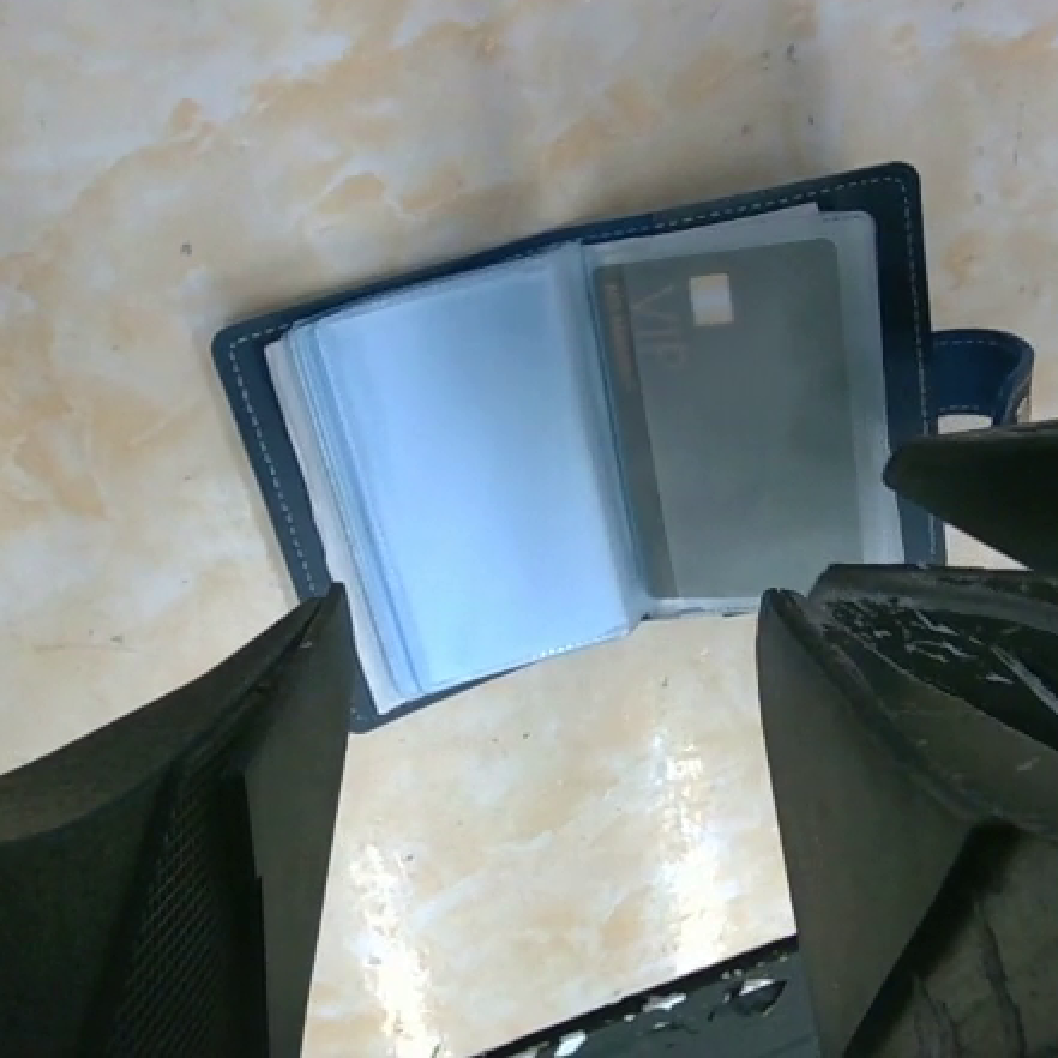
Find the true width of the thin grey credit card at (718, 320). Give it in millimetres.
55 millimetres
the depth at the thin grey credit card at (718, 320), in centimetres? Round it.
23 centimetres
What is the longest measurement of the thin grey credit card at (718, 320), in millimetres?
85 millimetres
